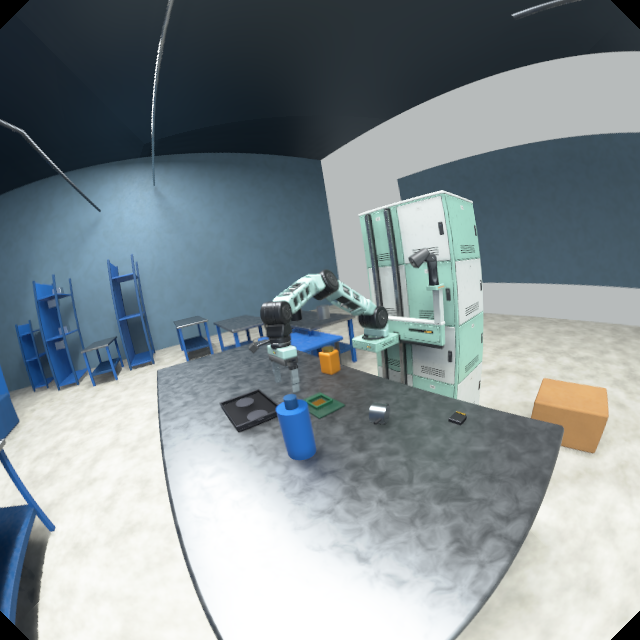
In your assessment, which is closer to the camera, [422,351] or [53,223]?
[422,351]

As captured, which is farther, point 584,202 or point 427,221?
point 584,202

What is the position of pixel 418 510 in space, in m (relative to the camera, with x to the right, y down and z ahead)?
(0.239, 0.463, 0.483)

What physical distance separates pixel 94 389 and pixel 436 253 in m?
6.037

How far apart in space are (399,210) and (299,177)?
9.119 metres

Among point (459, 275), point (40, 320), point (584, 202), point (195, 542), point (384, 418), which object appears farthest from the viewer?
point (584, 202)

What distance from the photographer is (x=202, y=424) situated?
102.7 cm

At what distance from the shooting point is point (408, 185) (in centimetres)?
1261.9

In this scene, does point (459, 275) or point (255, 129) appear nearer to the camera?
point (459, 275)

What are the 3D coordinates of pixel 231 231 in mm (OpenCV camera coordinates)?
(-2811, -2811, 7624)

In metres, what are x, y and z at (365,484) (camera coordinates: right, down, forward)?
(0.126, 0.454, 0.613)

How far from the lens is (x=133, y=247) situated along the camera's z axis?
5.923 meters

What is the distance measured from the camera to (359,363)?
3.785m

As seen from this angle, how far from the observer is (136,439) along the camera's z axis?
220.5cm

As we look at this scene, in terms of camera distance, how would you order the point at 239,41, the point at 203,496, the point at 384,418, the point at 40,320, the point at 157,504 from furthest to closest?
the point at 40,320 > the point at 239,41 > the point at 157,504 > the point at 384,418 > the point at 203,496

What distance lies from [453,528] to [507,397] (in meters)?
2.332

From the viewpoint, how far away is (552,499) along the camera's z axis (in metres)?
0.848

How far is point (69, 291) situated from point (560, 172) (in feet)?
57.792

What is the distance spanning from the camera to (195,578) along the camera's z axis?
0.321m

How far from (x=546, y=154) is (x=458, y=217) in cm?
1202.2

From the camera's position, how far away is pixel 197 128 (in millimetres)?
5205

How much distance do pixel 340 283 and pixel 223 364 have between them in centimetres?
123.1

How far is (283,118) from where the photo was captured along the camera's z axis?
18.906 ft
